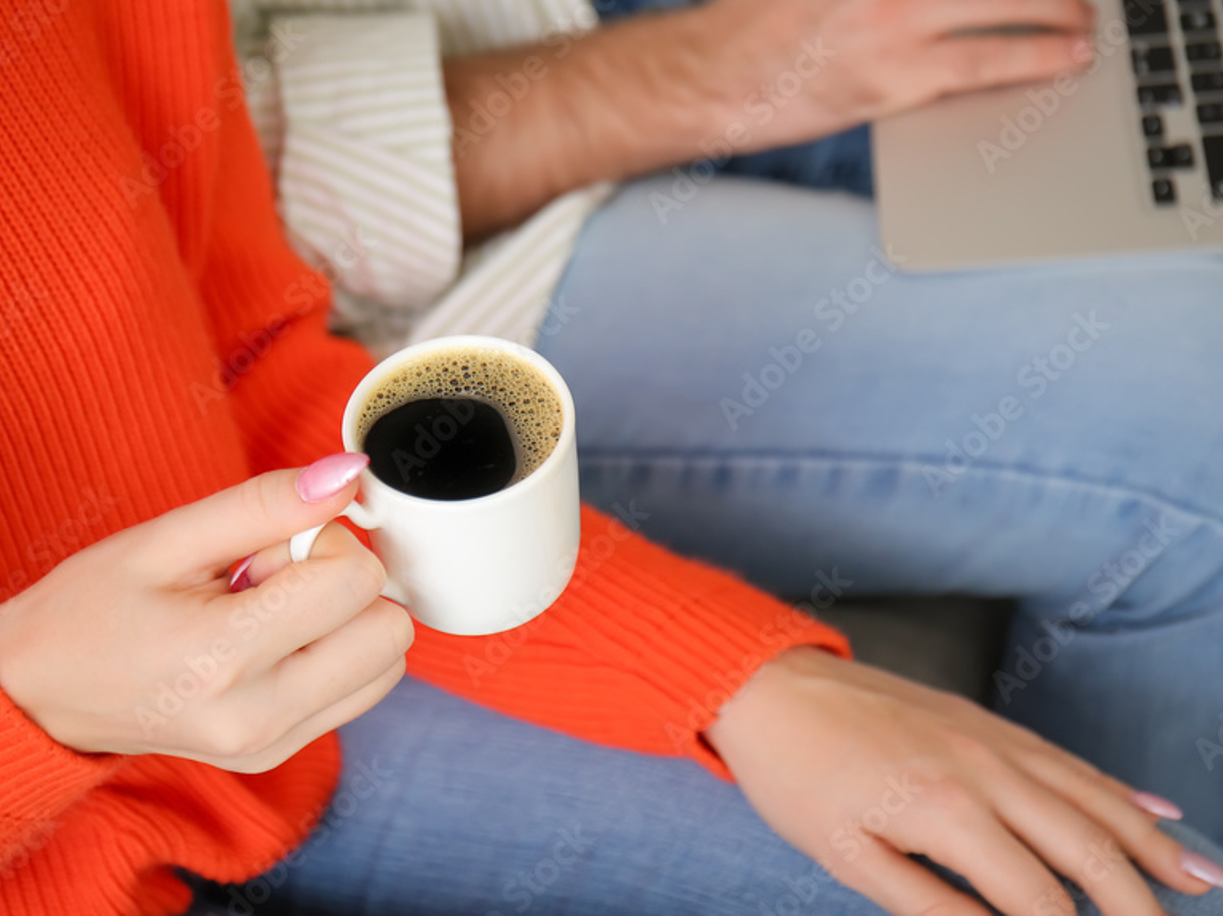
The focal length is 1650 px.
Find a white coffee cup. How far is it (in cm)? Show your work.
Location: (471, 533)
Opposite edges: (417, 345), (503, 629)
Size in pixels = √((503 - 417)² + (629 - 345)²) = 297 px
Real size ≈ 8.0 cm
Distance from the camera = focal length × real size / size in pixels = 1650 × 8.0 / 297 = 44.4 cm
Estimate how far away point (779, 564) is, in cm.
62.9
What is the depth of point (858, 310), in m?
0.637
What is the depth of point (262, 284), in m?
0.575
